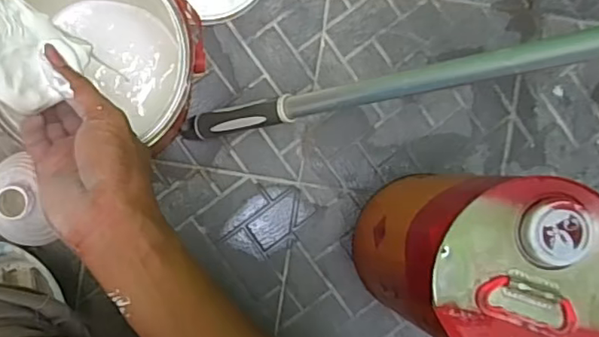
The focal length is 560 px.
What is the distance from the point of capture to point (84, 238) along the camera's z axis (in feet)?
1.078

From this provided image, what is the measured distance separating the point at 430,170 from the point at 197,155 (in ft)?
0.962

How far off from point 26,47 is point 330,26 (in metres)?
0.434

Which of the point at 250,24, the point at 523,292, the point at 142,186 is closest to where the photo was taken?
the point at 142,186

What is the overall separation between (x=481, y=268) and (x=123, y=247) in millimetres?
311

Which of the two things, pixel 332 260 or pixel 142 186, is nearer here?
pixel 142 186

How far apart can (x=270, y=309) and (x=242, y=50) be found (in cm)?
32.1

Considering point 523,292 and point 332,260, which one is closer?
point 523,292

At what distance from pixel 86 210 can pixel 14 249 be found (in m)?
0.334

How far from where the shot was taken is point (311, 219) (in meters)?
0.708

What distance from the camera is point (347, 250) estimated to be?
715 millimetres

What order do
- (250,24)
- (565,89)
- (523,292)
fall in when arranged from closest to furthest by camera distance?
(523,292)
(250,24)
(565,89)

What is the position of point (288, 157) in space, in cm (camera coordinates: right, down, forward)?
(-1.8, -1.3, 70.3)

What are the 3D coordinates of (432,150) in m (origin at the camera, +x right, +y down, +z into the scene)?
(0.159, -0.021, 0.741)

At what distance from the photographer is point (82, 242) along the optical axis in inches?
12.94

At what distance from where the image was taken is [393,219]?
609 millimetres

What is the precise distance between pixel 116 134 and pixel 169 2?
151 millimetres

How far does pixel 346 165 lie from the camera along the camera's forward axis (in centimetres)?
71.9

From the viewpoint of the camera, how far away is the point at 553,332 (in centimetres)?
51.3

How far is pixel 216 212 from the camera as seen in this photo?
68.6 centimetres

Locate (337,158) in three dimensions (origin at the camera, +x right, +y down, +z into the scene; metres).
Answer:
(0.042, -0.011, 0.719)

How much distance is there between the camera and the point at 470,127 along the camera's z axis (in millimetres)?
746
